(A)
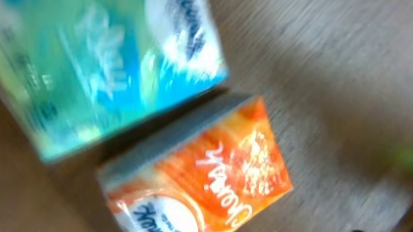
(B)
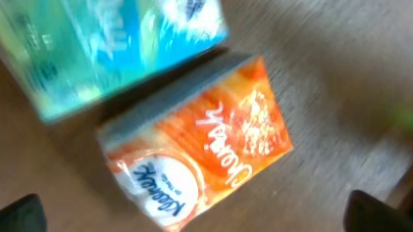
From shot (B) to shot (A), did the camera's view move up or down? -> up
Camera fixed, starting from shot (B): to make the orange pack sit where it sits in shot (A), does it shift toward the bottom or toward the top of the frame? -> toward the bottom
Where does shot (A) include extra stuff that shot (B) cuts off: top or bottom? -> top
